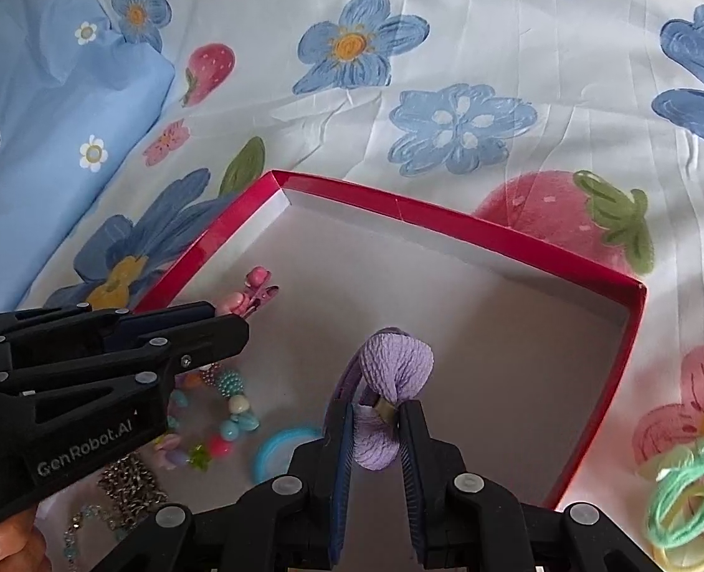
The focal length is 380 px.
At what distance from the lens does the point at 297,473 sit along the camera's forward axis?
8.3cm

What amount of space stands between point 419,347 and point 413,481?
5.1 cm

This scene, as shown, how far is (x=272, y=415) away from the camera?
156mm

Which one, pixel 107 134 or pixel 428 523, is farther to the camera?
pixel 107 134

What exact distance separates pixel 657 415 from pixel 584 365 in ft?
0.152

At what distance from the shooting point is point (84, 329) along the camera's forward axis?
137mm

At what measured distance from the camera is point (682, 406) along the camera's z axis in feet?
0.356

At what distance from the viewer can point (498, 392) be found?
129 mm

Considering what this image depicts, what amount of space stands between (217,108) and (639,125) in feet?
1.446

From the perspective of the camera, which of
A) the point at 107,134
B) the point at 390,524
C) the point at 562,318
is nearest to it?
the point at 390,524

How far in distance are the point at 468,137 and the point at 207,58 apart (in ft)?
1.324

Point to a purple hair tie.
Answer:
(389, 377)

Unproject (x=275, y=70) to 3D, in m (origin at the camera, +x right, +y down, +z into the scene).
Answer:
(-0.091, -0.250, 0.388)

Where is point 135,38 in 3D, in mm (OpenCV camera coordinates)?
(-369, -423, 472)

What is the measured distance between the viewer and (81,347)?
5.33 inches

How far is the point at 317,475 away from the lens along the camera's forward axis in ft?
0.268

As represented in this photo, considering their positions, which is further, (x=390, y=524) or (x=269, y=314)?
(x=269, y=314)

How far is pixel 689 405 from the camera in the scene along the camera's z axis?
0.107m
